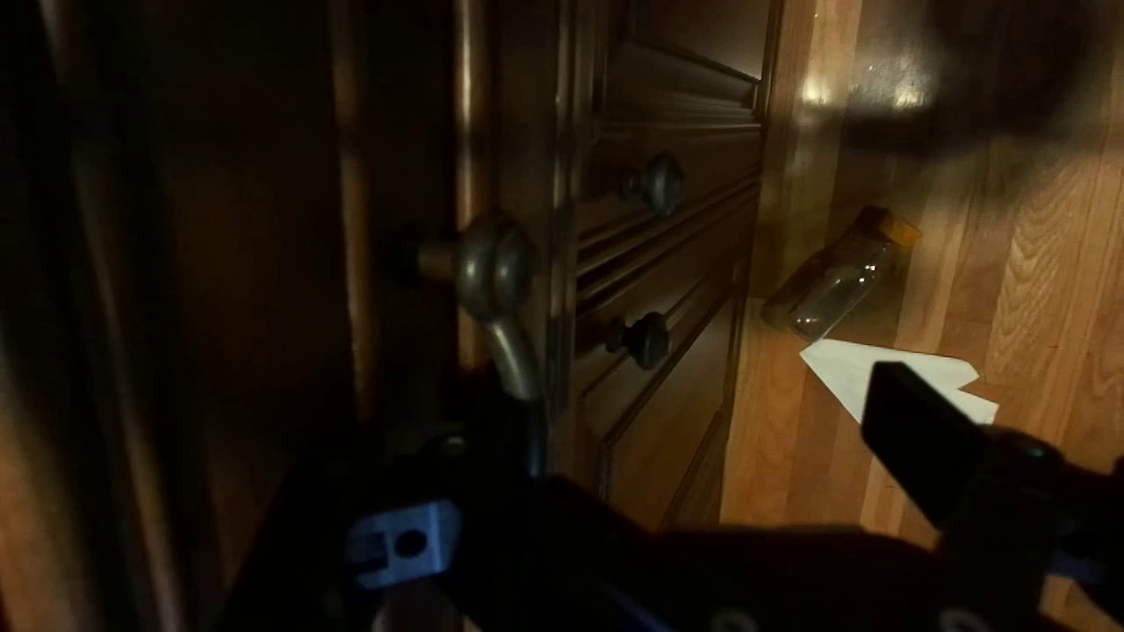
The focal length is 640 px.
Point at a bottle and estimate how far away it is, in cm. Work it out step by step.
Position in the image: (829, 283)
Opposite edges: (785, 327), (897, 217)
Apparent size = sqrt((897 - 785)^2 + (327 - 217)^2) = 157 px
Real size: about 19.9 cm
Depth = focal length * real size / apparent size = 640 * 19.9 / 157 = 81.1 cm
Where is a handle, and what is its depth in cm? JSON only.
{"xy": [645, 339], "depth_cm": 31.8}
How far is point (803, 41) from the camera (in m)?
0.81
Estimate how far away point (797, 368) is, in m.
0.92
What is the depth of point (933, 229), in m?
0.81
